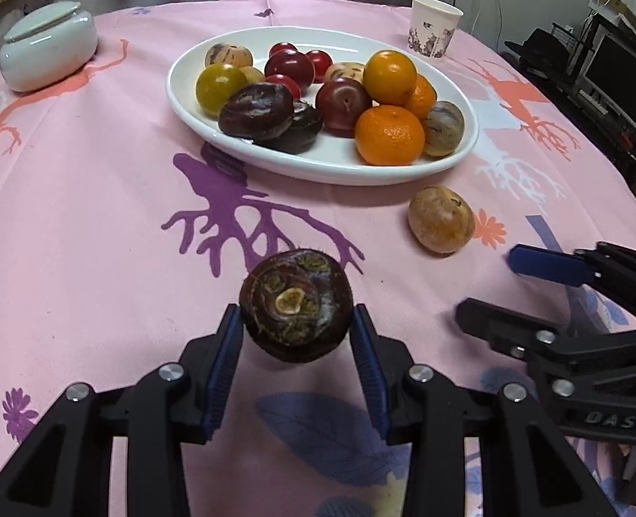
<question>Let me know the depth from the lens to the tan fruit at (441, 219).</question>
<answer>Approximately 0.167 m.</answer>
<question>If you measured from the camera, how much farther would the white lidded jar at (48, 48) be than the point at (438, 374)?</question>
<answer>Approximately 0.119 m.</answer>
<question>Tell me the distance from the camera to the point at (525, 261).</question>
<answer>Approximately 0.173 m.</answer>
